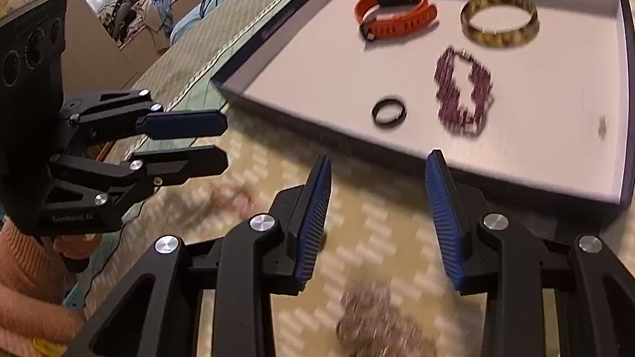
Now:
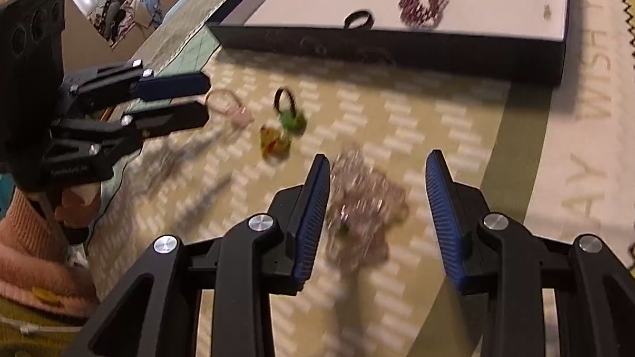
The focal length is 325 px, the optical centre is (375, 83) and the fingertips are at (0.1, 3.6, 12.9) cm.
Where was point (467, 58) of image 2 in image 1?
[517, 198]
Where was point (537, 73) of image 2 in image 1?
[586, 214]
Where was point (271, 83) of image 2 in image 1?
[284, 173]
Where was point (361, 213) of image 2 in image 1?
out of view
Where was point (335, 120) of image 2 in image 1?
[360, 242]
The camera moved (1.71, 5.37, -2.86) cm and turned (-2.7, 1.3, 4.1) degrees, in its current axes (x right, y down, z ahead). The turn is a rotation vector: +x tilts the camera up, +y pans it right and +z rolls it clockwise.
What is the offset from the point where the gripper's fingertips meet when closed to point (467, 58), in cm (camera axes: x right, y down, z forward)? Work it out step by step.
Match in image 1: (517, 198)
Lens distortion: too large to triangulate
Depth by eye ≈ 16.1 cm
Right of the camera = (x − centre x) × depth / focal length = (467 − 375) × 16.1 / 325 = 4.6 cm
Down from the camera = (y − centre y) × depth / focal length = (58 − 83) × 16.1 / 325 = -1.2 cm
From the fingertips = (right, down, depth) − fingertips = (4.6, -1.2, 16.1) − (0.1, 3.6, 12.9) = (4.5, -4.8, 3.2) cm
Would closing now pinch that exact spot? no
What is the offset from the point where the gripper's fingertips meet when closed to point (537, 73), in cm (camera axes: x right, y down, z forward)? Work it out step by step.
Match in image 1: (586, 214)
Lens distortion: too large to triangulate
Depth by eye ≈ 14.6 cm
Right of the camera ≈ 8.0 cm
Down from the camera ≈ -0.5 cm
From the fingertips = (right, down, depth) − fingertips = (8.0, -0.5, 14.6) − (0.1, 3.6, 12.9) = (7.9, -4.1, 1.7) cm
Would closing now pinch that exact spot? no
